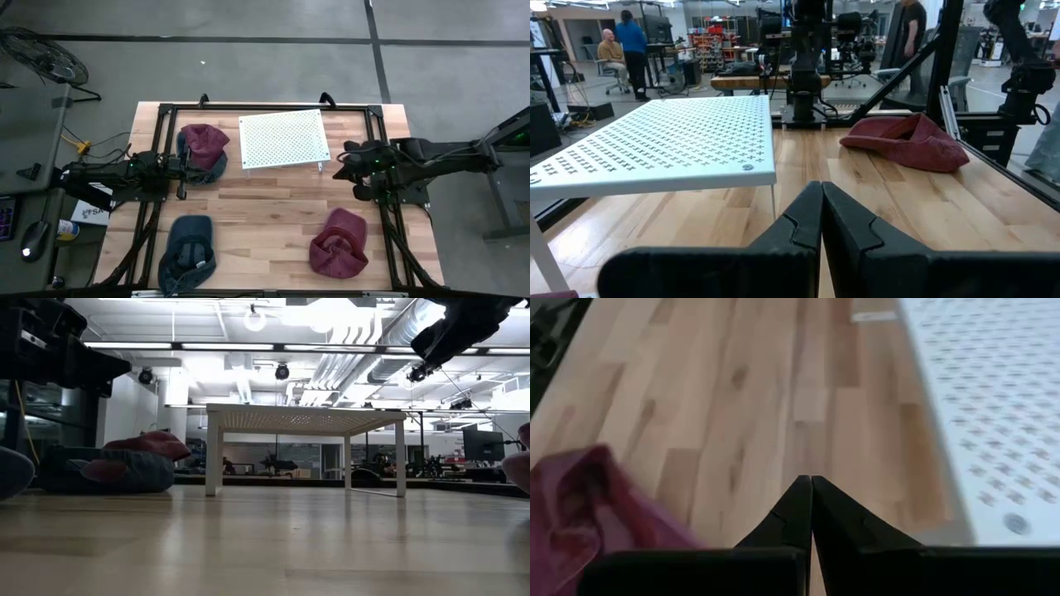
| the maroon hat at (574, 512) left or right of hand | left |
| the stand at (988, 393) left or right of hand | right |
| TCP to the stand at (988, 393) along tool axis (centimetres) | 8.8 |
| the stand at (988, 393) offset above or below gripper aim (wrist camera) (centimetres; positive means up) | +1.8 |
